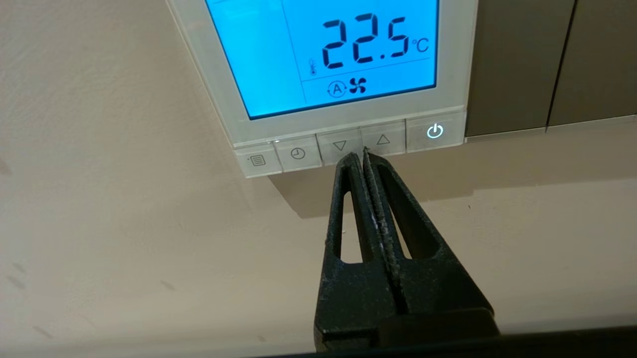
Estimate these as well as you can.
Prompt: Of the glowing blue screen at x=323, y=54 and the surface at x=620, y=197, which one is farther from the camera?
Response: surface at x=620, y=197

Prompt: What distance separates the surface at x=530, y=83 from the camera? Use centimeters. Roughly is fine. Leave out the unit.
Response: 10

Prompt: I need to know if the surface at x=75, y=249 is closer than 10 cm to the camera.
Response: No

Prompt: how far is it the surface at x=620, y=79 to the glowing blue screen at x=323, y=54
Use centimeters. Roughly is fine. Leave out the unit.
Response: 9

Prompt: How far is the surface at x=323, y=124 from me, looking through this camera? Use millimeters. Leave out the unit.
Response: 112

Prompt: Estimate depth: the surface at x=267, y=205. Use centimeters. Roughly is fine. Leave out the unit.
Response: 16

